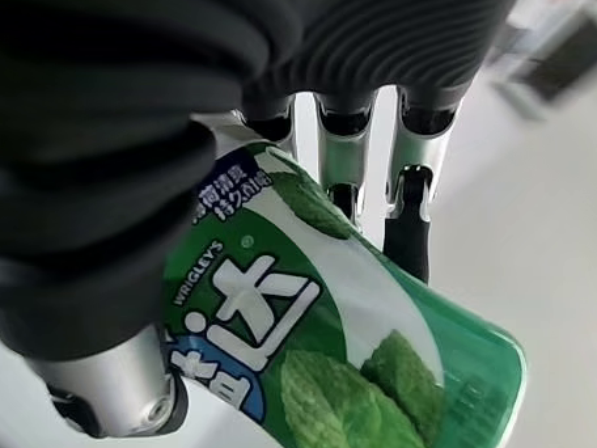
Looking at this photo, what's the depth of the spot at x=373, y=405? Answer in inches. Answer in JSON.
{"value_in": 2.9}
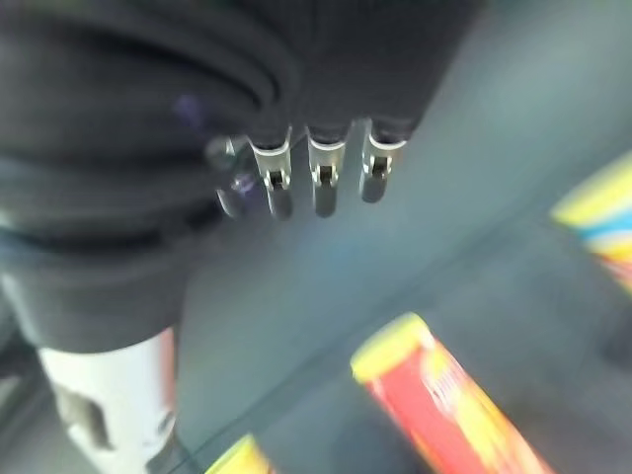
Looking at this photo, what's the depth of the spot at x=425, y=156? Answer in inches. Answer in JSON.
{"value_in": 15.5}
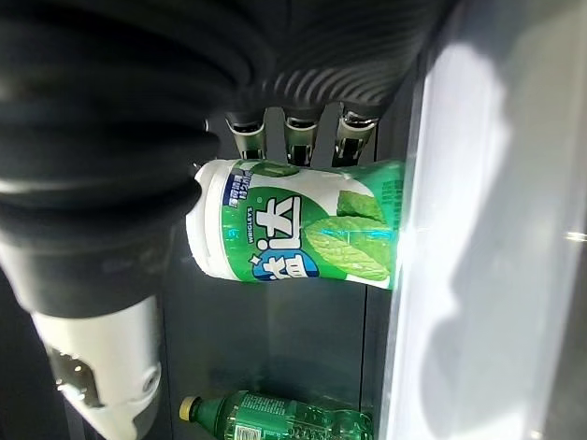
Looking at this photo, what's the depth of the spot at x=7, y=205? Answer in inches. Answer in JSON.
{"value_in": 1.8}
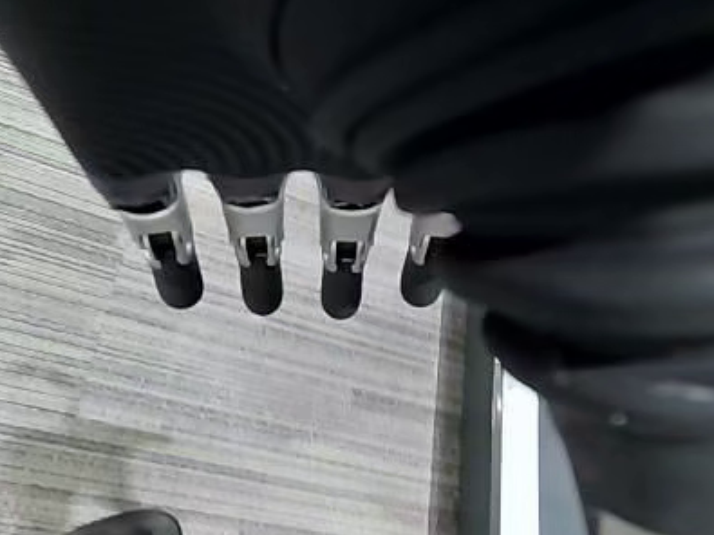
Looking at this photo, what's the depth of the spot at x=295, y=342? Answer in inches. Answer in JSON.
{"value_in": 26.2}
